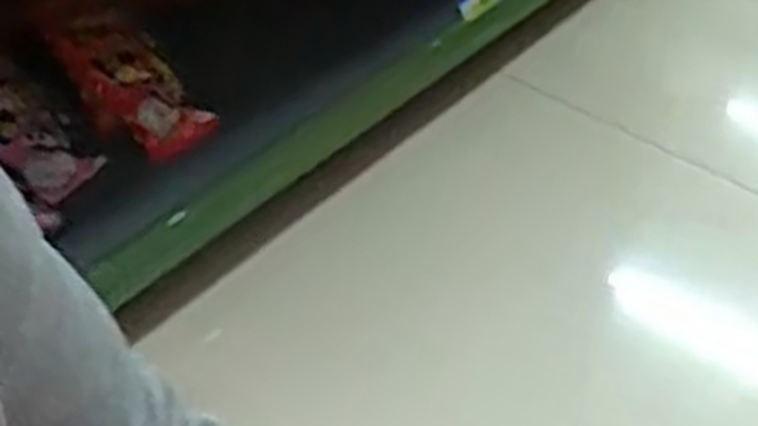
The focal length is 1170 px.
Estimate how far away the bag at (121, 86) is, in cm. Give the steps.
Edges: (69, 23), (183, 151)
Actual size ≈ 18.7 cm
Size in the image = √((183 - 69)² + (151 - 23)²) = 171 px
Distance = focal length × actual size / size in the image = 1170 × 18.7 / 171 = 127.9 cm
